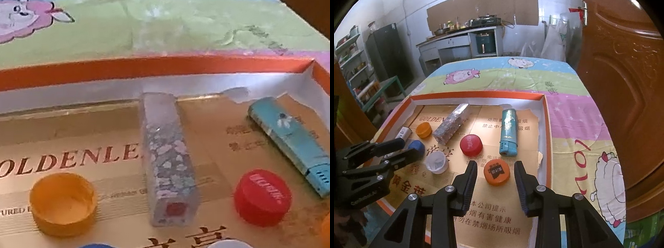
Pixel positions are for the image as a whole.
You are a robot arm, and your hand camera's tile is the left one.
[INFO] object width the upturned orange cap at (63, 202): 3cm
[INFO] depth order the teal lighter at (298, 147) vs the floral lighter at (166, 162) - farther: the teal lighter
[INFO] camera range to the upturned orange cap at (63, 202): 16cm
